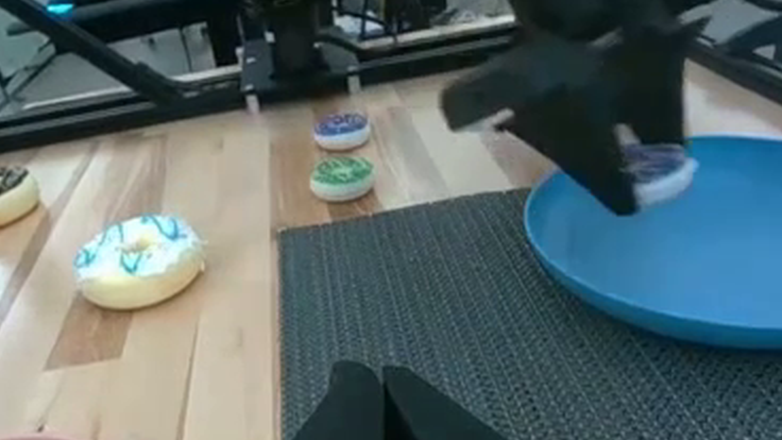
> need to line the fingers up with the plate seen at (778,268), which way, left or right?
Confirmed: right.
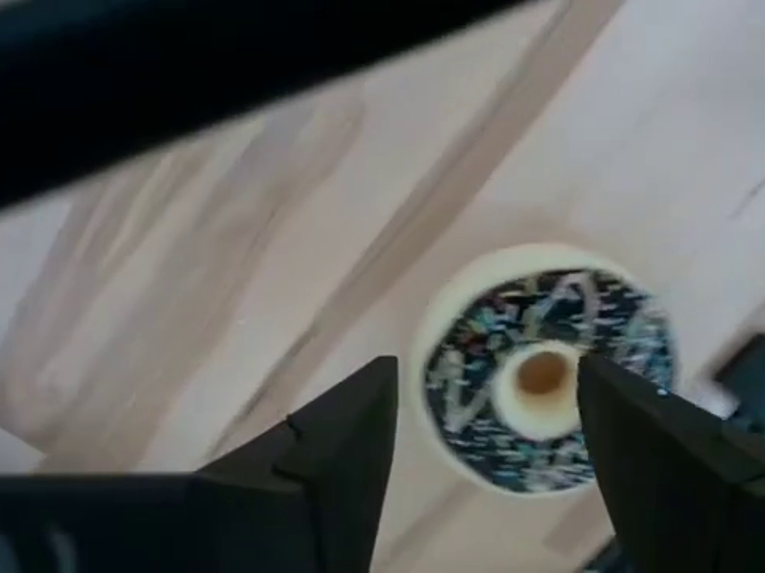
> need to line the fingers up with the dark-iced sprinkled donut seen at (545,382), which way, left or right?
Confirmed: right.
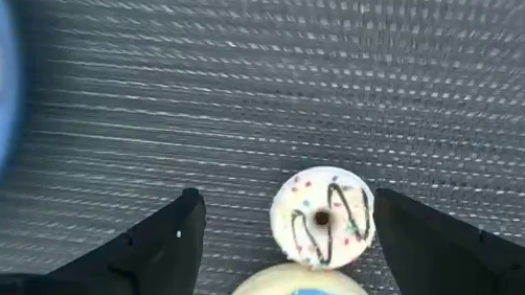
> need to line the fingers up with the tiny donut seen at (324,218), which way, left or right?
Confirmed: right.
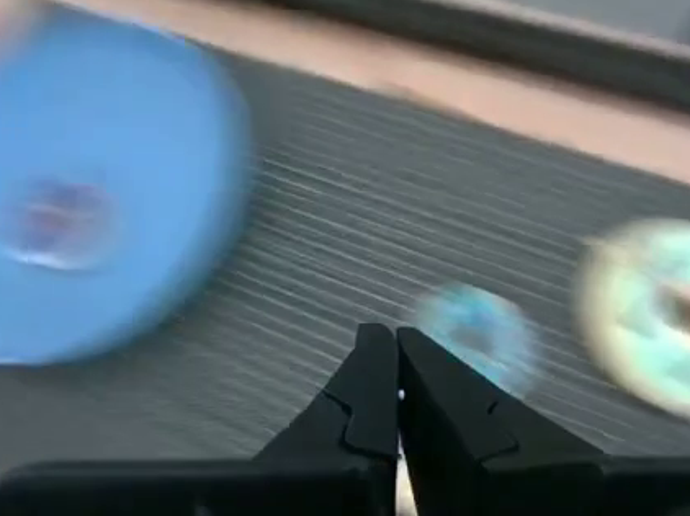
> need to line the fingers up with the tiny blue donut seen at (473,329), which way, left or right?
Confirmed: right.
